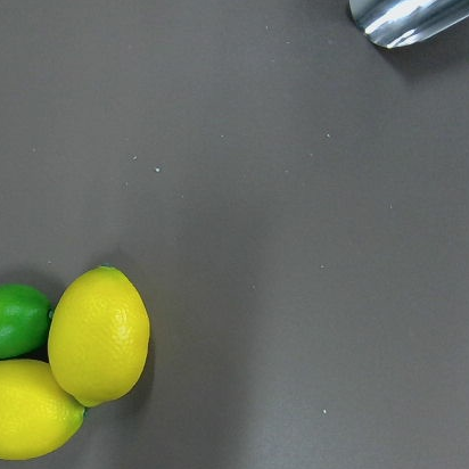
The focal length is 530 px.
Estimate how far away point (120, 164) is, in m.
0.389
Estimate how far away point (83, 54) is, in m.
0.400
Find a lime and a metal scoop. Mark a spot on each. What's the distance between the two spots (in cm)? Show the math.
Lime: pixel (5, 317), depth: about 36.0 cm
Metal scoop: pixel (397, 14), depth: about 33.0 cm
Gap in the image plane: about 32.1 cm
Depth gap = 36.0 - 33.0 = 3.0 cm
Distance = sqrt(gap in the image plane^2 + depth gap^2) = sqrt(32.1^2 + 3.0^2) = 32.2 cm
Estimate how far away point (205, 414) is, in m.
0.367
